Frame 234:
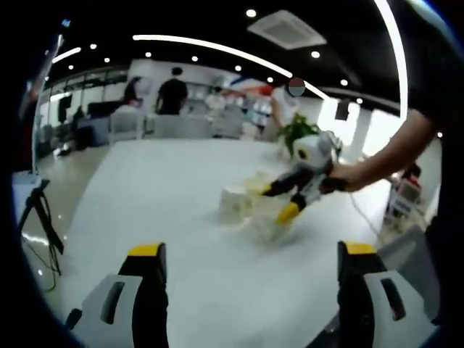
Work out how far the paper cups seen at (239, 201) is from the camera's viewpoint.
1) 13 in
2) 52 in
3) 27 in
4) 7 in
1)

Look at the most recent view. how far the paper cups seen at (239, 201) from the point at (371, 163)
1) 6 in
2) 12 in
2)

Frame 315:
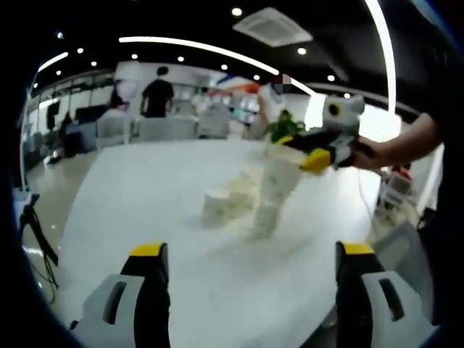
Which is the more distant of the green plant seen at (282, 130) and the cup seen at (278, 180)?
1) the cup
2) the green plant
2)

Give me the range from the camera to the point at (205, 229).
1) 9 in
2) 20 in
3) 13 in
3)

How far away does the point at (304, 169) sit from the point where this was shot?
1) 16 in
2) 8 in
2)

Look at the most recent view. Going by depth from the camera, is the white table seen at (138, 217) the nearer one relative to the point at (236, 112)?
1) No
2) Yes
2)

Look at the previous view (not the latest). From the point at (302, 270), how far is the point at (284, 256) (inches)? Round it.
2 in

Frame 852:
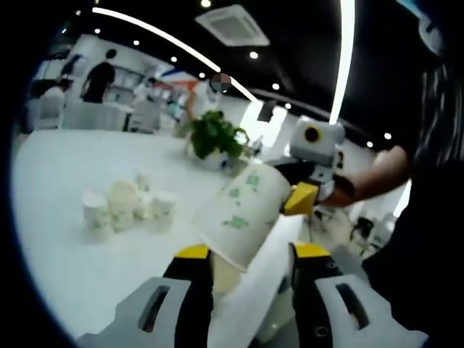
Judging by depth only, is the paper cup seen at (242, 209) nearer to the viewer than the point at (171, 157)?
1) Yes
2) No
1)

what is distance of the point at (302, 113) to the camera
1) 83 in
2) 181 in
2)

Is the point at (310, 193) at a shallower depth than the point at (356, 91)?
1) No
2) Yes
2)

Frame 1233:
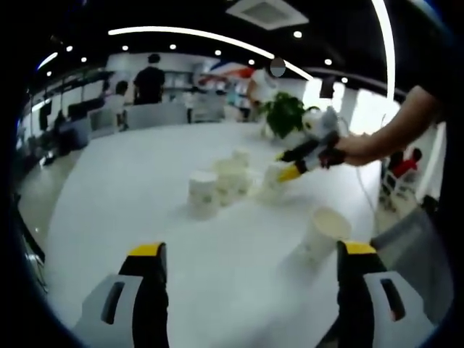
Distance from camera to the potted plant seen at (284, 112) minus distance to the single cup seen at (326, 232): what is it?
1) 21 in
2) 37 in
1)

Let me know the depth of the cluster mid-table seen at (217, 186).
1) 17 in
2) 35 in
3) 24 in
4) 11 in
4)

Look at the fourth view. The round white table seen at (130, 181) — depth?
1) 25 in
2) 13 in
2)

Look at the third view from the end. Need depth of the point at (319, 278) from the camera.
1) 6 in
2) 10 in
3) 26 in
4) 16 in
2)

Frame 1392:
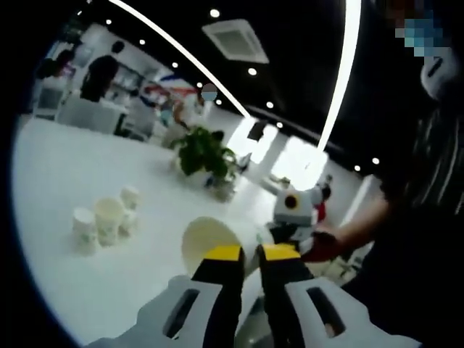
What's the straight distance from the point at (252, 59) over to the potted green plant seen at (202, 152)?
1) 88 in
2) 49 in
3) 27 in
1)

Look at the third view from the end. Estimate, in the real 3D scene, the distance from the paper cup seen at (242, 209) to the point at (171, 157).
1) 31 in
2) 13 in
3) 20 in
1)

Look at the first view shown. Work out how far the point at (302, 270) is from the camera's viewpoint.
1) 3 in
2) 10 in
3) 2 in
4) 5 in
2)

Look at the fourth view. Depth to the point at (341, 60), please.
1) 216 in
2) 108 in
2)

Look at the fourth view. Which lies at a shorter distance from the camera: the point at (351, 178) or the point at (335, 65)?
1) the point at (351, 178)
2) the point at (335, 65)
1)

